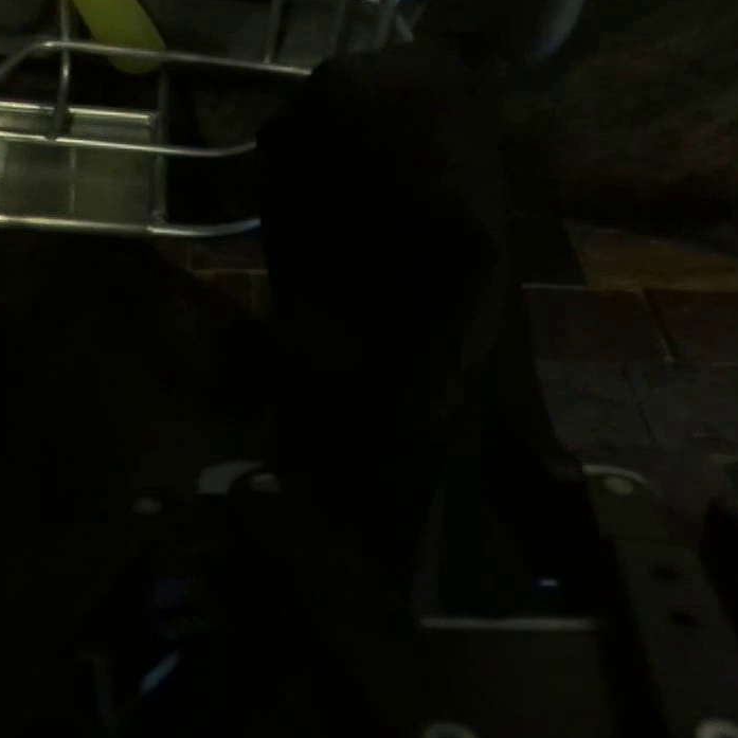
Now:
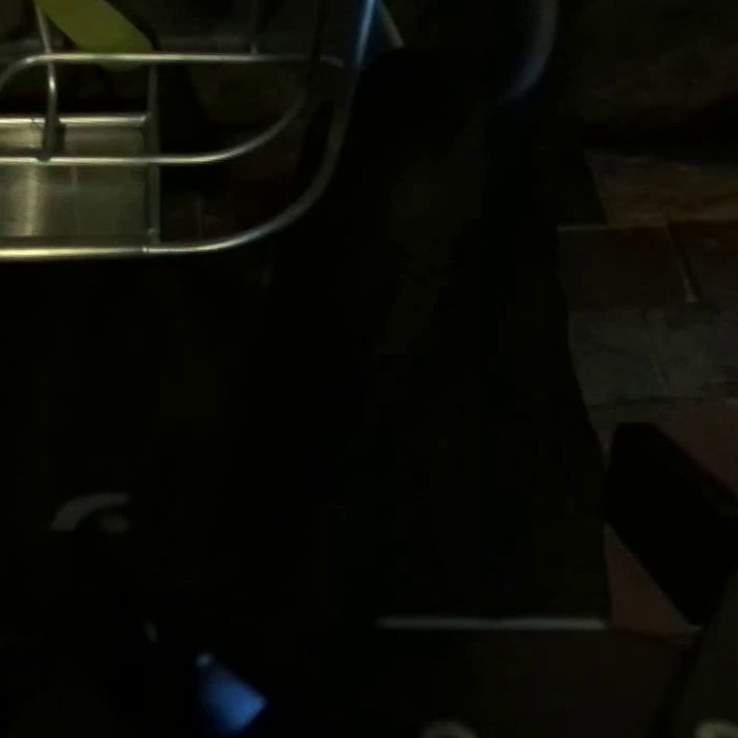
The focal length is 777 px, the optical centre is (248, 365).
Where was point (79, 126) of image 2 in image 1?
[87, 118]
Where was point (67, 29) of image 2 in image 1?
[88, 16]
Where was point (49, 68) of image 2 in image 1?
[64, 56]
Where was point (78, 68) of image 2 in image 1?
[91, 62]
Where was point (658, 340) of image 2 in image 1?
[639, 393]
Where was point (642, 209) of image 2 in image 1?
[618, 274]
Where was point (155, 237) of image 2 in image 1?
[160, 218]
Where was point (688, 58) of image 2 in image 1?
[662, 133]
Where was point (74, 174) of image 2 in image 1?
[74, 160]
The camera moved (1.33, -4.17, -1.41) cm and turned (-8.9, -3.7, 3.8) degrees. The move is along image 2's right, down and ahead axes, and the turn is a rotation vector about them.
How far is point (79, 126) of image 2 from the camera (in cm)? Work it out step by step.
Match in image 1: (87, 118)
Lens distortion: small
Corrected for the turn = (87, 118) rotated by (8.9, 3.7, -3.8) degrees = (109, -8)
Disparity in y = -8 - 126 = -134 px
Pixels from centre = -8 - 365 = -373 px
Depth = (focal length · move down - pixels from centre · move ahead) / disparity = (777 · (-4.17) - (-373) · (-1.41)) / (-134) = (-3240.09 - 525.93) / (-134) = -3766.02 / (-134) = 28.1 cm
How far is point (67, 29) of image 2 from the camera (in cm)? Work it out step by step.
Match in image 1: (88, 16)
Lens distortion: small
Corrected for the turn = (88, 16) rotated by (8.9, 3.7, -3.8) degrees = (100, -124)
Disparity in y = -124 - 29 = -153 px
Pixels from centre = -124 - 365 = -489 px
Depth = (focal length · move down - pixels from centre · move ahead) / disparity = (777 · (-4.17) - (-489) · (-1.41)) / (-153) = (-3240.09 - 689.49) / (-153) = -3929.58 / (-153) = 25.7 cm
